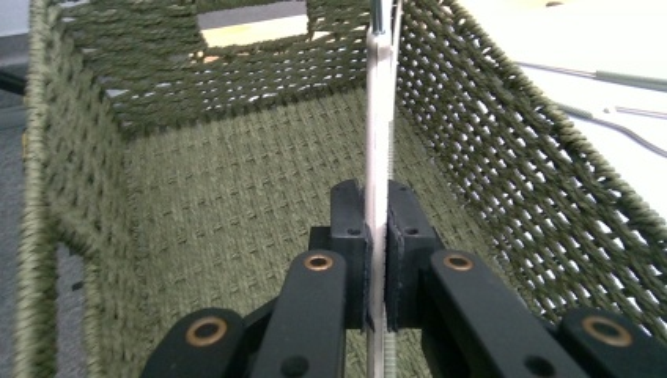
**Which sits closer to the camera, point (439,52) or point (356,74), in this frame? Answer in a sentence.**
It's point (439,52).

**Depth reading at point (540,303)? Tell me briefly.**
About 0.237 meters from the camera.

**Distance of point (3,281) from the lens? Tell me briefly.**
Roughly 0.963 meters from the viewpoint.

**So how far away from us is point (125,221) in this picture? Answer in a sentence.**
The depth is 0.232 meters.

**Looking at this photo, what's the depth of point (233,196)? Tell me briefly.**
Looks like 0.272 meters.

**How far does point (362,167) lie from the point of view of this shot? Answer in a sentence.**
I'd say 0.298 meters.

